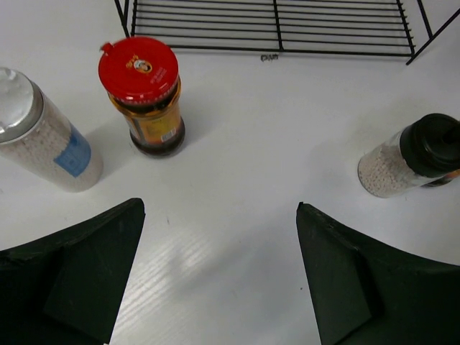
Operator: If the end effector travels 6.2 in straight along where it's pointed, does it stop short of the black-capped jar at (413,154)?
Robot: no
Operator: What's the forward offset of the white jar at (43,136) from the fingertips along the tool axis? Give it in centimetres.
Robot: about 8.2 cm
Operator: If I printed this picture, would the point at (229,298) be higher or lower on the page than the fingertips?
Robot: lower
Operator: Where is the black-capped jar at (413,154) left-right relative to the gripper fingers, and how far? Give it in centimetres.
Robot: right by 18.8 cm
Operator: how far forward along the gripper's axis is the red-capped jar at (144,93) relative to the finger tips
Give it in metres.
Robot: about 0.113 m
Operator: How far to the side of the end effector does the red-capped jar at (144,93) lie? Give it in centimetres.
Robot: left by 6.5 cm
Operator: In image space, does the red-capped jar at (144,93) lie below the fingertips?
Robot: no
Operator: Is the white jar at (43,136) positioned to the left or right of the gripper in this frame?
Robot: left
